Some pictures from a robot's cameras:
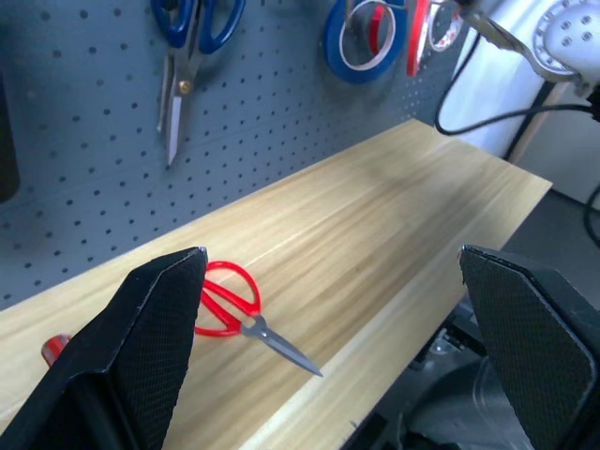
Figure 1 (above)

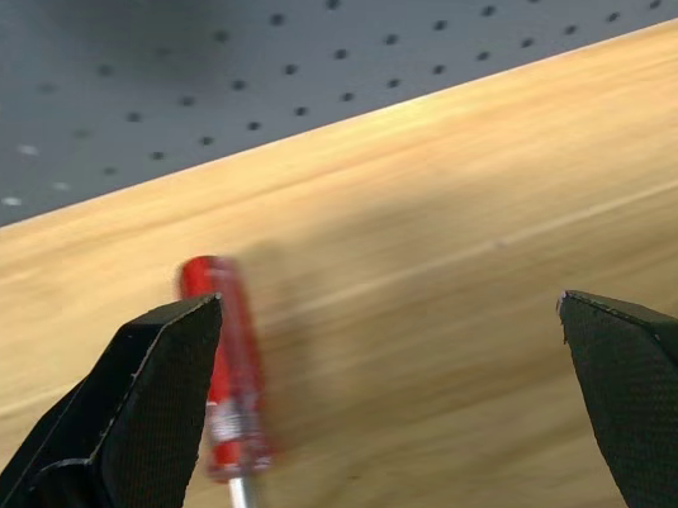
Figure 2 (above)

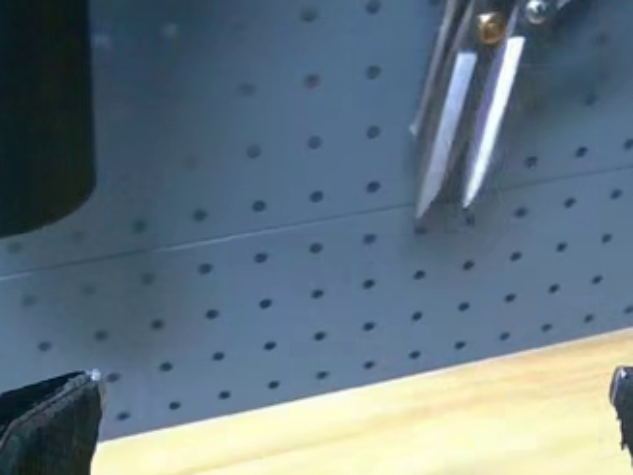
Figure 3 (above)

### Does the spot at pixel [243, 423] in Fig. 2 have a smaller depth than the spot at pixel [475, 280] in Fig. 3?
Yes.

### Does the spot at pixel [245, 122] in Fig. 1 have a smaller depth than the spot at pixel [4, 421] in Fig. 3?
No.

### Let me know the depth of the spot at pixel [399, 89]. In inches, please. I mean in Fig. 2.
9.8

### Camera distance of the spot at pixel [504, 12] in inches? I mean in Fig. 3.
10.2

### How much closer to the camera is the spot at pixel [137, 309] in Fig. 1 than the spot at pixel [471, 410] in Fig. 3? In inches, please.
11.3

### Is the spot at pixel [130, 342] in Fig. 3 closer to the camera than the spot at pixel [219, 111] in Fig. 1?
Yes.

